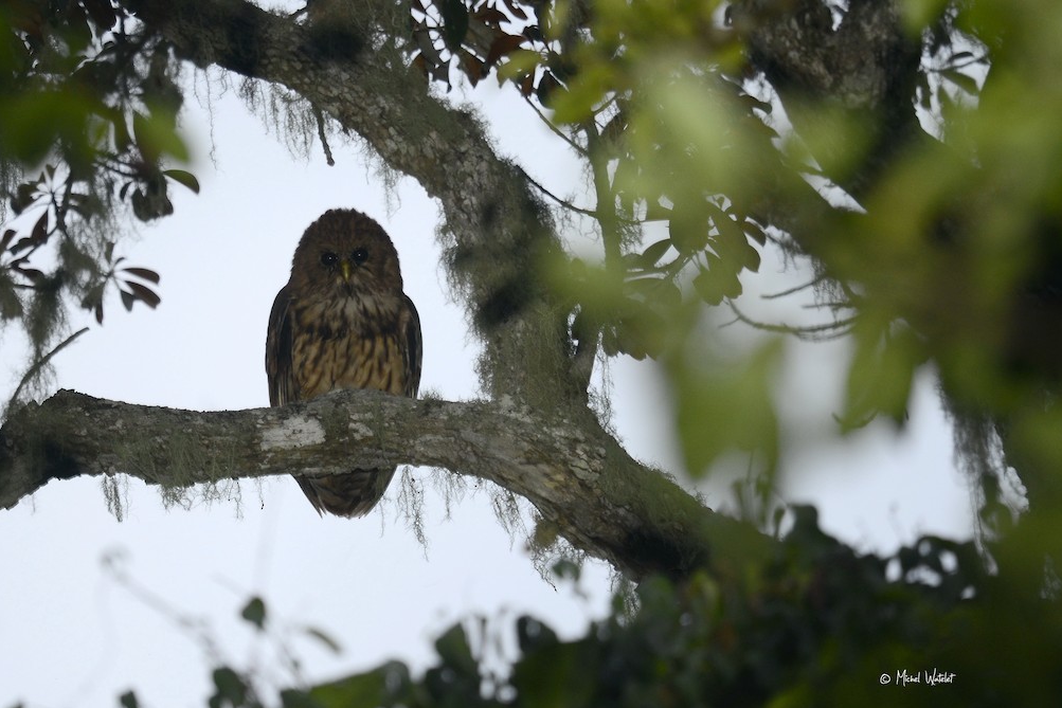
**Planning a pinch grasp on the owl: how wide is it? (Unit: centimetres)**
16 cm

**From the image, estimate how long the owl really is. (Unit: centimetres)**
33 cm

